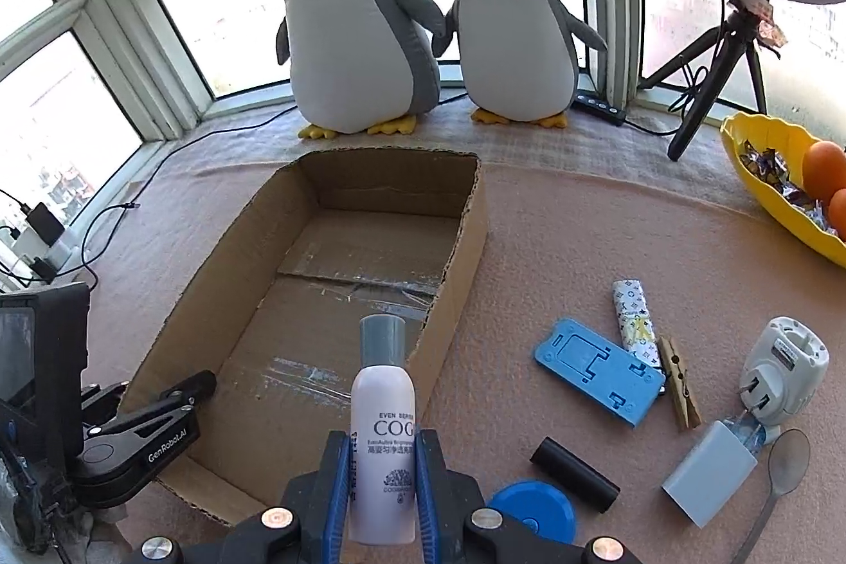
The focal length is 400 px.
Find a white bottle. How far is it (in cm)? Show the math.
Pixel: (384, 391)
Endpoints: (351, 429), (414, 430)
Span in the image = √((414 − 351)² + (430 − 429)²) = 63 px
True span ≈ 1.9 cm
Depth = focal length × true span / span in the image = 400 × 1.9 / 63 = 12.1 cm
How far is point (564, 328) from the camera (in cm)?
22.7
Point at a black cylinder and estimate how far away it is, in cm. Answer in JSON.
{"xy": [556, 460], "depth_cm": 18.3}
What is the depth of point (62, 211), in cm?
49.1
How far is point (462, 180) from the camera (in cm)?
26.0
